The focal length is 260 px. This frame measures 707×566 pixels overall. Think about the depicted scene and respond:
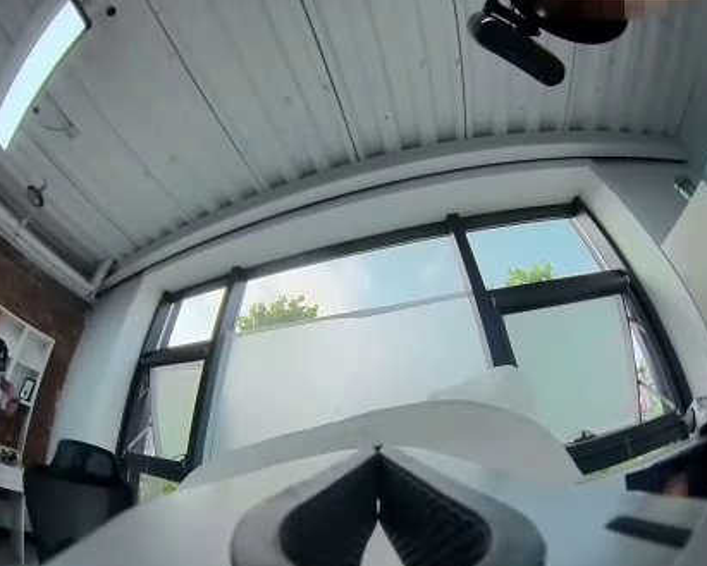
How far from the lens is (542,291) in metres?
1.15

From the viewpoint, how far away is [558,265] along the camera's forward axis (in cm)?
130.3

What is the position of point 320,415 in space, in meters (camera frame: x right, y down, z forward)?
(-0.175, 0.671, 1.211)

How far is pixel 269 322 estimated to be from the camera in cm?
171.5

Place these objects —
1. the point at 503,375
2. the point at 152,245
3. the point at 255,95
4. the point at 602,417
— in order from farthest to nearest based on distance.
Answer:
the point at 152,245, the point at 255,95, the point at 602,417, the point at 503,375

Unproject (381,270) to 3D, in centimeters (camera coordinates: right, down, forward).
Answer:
(17.5, -7.9, 165.8)

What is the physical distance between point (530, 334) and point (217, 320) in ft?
6.46

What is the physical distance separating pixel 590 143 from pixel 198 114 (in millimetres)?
2444

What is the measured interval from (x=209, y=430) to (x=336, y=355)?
0.93 m

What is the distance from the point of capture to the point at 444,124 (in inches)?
57.21

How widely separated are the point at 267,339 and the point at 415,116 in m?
1.66

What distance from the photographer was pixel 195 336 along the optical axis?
6.263 feet

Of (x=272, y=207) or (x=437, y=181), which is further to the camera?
(x=272, y=207)

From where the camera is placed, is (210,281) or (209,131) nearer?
(209,131)

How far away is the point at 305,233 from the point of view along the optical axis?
5.797 feet

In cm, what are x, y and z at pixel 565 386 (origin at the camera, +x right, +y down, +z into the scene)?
(99.4, 46.2, 93.1)

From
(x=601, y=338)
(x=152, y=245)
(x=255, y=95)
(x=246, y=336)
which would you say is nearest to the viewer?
(x=601, y=338)

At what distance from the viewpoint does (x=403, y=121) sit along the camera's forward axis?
4.778ft

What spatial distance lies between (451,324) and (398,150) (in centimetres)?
115.1

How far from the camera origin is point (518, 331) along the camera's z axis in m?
1.15

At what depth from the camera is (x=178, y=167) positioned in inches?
63.26

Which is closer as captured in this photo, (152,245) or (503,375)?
(503,375)

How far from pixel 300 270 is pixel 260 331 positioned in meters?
0.52
